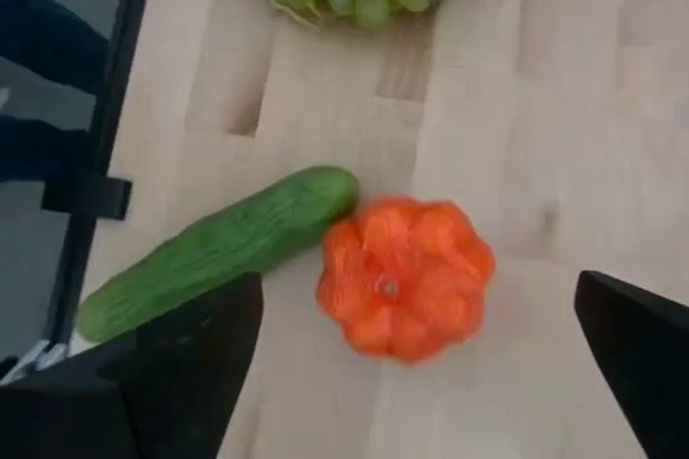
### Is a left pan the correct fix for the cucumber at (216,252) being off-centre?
Yes.

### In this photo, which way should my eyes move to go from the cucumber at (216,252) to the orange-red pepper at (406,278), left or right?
Right.

